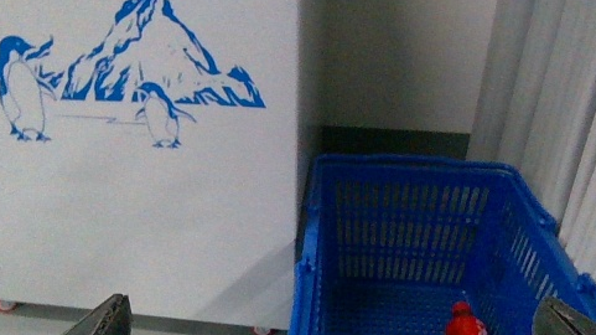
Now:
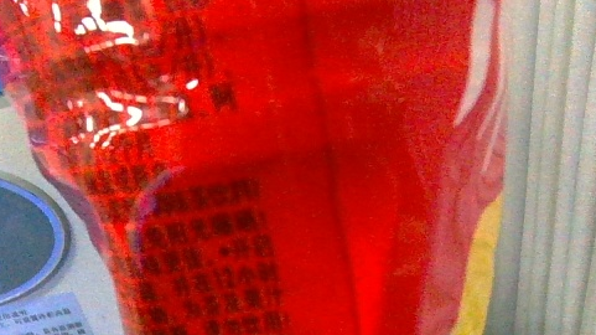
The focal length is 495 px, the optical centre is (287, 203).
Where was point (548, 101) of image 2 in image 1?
out of view
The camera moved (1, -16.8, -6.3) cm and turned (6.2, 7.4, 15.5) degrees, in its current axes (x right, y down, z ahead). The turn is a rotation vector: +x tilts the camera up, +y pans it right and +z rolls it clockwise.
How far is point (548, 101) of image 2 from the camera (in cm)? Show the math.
In image 1: out of view, so can't triangulate
Depth by eye ≈ 48.1 cm
